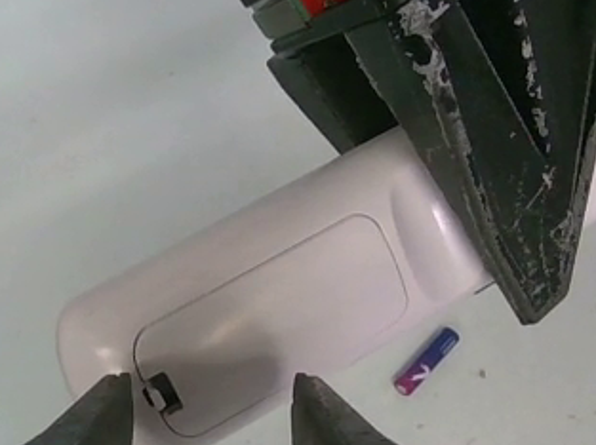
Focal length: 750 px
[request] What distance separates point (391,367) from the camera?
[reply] 38.2 centimeters
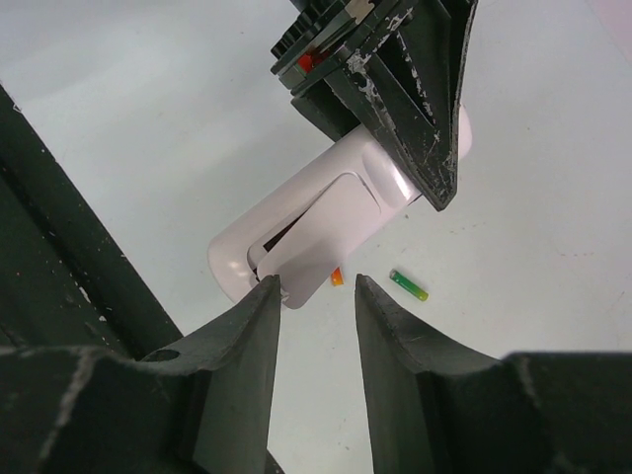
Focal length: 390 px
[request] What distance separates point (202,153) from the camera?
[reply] 36.5 centimeters
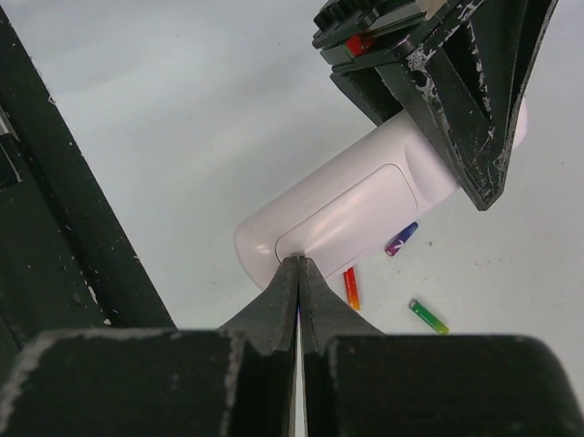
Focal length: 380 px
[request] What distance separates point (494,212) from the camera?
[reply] 40.6 centimeters
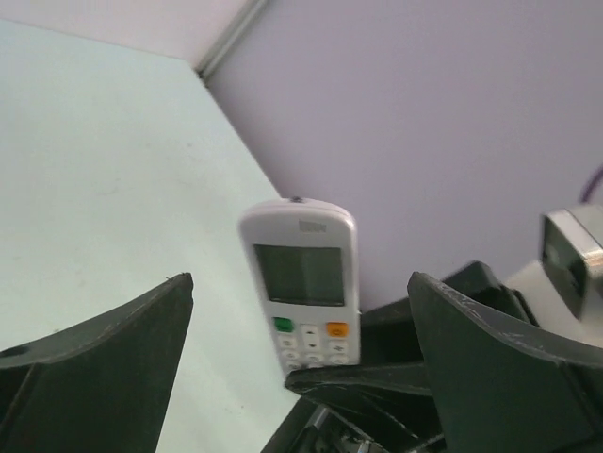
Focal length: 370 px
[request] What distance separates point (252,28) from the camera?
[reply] 82.3 centimeters
